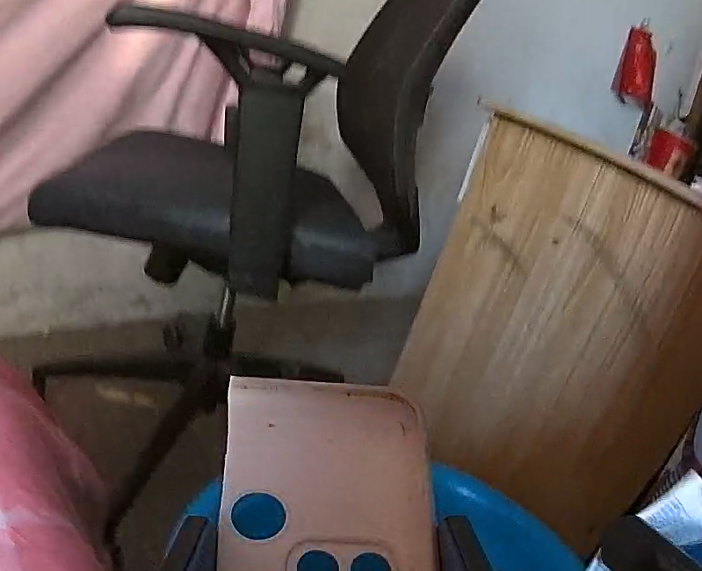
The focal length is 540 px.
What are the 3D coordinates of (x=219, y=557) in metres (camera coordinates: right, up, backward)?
(-0.028, -0.057, -0.102)

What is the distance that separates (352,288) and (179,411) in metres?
0.337

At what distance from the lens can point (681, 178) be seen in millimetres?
618

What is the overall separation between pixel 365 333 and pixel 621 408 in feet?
3.318

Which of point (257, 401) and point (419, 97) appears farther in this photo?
point (419, 97)

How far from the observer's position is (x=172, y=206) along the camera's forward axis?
54.7cm

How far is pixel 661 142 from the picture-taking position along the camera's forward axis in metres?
0.644

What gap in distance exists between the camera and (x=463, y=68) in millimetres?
1545

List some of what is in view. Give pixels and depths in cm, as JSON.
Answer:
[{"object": "pale phone case", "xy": [328, 547], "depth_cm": 10.7}, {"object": "wooden cabinet", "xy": [565, 345], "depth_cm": 59.6}, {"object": "black office chair", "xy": [266, 187], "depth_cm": 50.0}]

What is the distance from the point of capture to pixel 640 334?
1.744 feet

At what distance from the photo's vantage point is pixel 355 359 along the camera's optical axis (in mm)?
1364

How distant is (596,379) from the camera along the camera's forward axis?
22.38 inches

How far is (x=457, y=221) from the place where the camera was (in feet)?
2.289

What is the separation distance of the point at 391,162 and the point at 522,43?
4.599 ft

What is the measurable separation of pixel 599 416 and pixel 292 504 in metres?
0.550

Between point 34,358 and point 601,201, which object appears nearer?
point 601,201

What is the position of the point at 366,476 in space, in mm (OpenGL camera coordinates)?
(4, -44, -120)

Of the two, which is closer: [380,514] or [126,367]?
[380,514]
